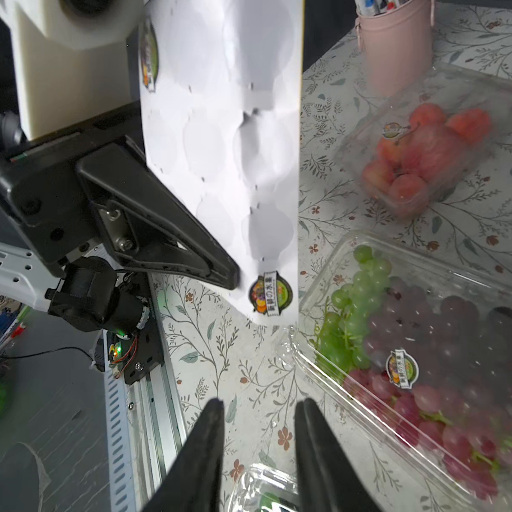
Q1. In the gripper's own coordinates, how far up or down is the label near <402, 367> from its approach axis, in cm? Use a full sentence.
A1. The up/down offset of the label near <402, 367> from the tool axis, in the end effector's frame, is 7.1 cm down.

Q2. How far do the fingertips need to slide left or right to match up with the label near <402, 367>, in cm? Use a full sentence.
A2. Compared with the fingertips, the label near <402, 367> sits off to the side by 9.7 cm right.

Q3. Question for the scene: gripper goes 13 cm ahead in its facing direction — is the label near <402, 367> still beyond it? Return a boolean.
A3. false

